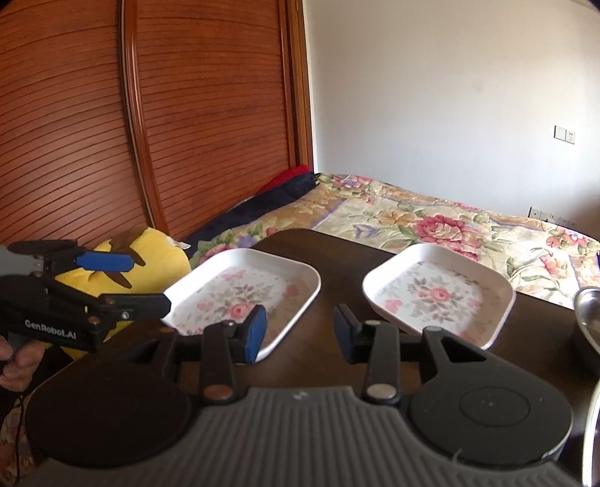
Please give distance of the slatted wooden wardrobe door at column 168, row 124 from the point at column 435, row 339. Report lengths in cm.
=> Somewhere around 85.5 cm.
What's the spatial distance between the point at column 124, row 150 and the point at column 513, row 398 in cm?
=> About 87.0 cm, straight-line.
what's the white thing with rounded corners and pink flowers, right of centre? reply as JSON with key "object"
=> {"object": "tray"}
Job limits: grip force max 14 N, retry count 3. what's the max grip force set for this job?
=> The max grip force is 14 N.
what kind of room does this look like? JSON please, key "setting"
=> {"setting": "bedroom"}
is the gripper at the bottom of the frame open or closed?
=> open
